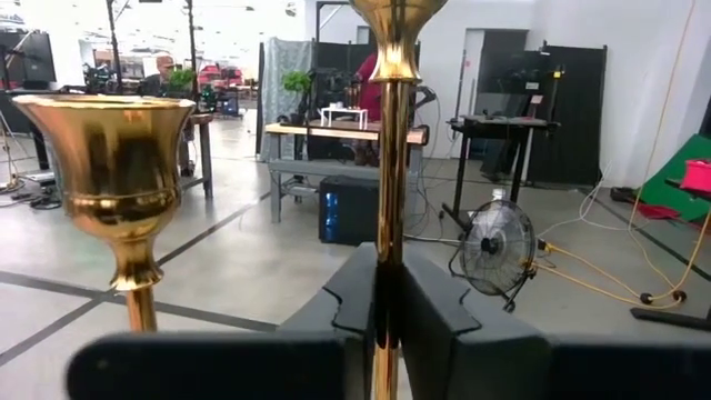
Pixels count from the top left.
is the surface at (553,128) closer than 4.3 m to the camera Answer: yes
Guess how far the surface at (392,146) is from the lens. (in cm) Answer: 8.7 cm, roughly.
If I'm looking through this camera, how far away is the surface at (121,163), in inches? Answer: Maybe 3.1 in.
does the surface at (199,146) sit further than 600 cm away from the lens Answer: no
